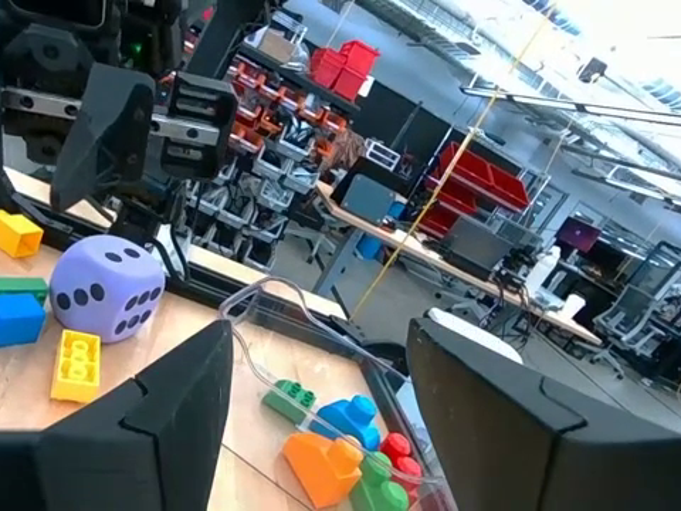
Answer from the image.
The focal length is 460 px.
**Question:** If the purple die seen at (x=107, y=284) were shoved to the left across the picture, would it head toward the middle or the edge?
**Answer:** The edge

**Question:** If a loop walks image rows from top to bottom, which of the purple die seen at (x=107, y=284) or the yellow brick seen at (x=75, y=378) does it hit first?
**Answer:** The purple die

**Question:** With col = int(2 * x / width), which index would the yellow brick seen at (x=75, y=378) get, column 0 or column 1?
**Answer:** Column 0

